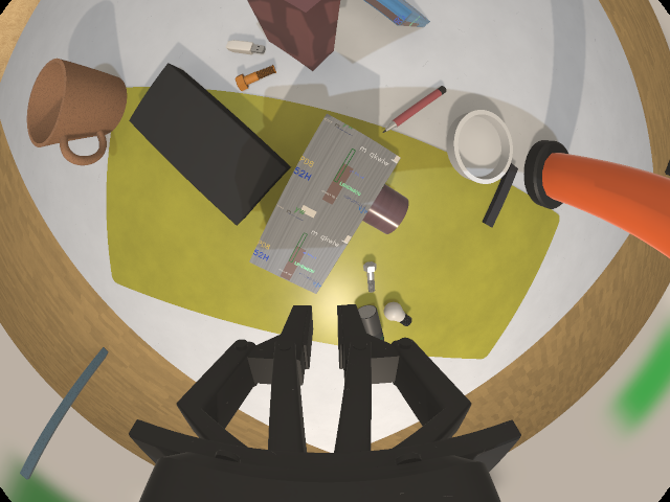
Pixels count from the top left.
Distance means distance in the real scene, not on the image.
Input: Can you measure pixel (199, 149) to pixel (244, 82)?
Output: 7.5 cm
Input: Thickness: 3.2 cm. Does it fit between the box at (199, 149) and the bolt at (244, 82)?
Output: No
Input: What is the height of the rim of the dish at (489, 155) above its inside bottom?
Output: 1.5 cm
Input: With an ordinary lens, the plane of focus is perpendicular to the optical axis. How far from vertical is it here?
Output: 68°
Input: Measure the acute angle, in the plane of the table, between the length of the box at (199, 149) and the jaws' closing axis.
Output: 46°
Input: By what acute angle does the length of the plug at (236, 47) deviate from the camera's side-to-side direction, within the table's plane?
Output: 18°
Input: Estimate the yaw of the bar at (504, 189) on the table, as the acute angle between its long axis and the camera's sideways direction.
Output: 68°
